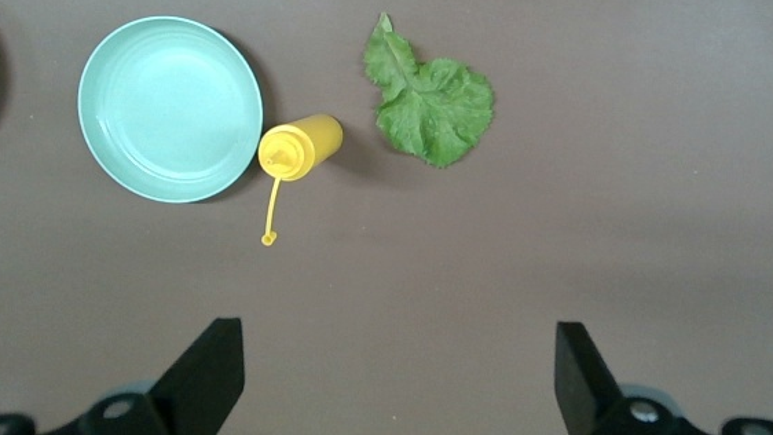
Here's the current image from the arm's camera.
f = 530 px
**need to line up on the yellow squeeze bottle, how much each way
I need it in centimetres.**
10.0 cm left, then 2.4 cm up

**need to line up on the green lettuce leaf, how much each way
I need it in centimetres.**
0.9 cm right, then 4.1 cm up

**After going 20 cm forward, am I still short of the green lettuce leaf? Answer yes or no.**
Yes

